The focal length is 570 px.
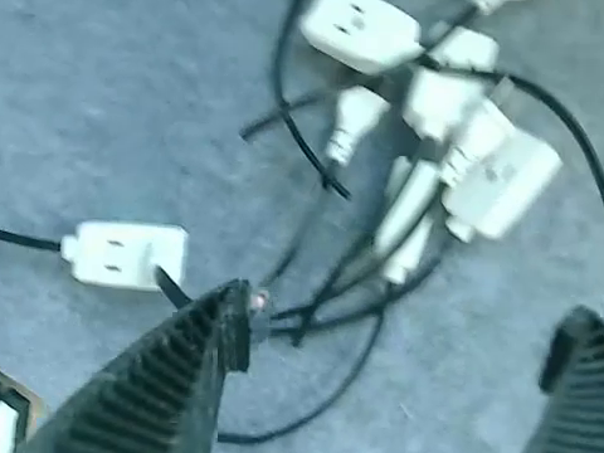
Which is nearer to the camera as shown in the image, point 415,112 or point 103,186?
point 415,112

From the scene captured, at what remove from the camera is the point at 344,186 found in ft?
0.935

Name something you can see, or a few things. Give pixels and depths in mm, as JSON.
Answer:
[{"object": "socket", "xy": [360, 24], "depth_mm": 265}, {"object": "grey carpet", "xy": [27, 59], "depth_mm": 285}]

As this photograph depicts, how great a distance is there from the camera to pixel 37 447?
0.081 meters

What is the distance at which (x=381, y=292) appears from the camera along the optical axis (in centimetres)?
28.8

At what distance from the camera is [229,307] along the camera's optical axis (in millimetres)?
117

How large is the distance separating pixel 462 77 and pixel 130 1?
16.9 cm

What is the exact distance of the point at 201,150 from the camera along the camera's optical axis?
286mm

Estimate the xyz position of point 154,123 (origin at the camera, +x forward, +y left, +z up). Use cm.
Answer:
(28.5, 7.5, 5.2)

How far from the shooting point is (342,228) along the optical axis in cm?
28.6

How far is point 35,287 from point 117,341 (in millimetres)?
50

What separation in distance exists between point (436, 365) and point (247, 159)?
14.0cm

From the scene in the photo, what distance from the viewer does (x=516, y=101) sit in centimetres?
28.0

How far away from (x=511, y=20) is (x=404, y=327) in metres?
0.162

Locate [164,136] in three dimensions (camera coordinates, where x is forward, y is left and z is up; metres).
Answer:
(0.286, 0.070, 0.046)

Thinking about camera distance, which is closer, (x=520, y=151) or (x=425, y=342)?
(x=520, y=151)

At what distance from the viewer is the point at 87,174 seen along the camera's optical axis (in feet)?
0.942

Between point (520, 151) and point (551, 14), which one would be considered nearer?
point (520, 151)
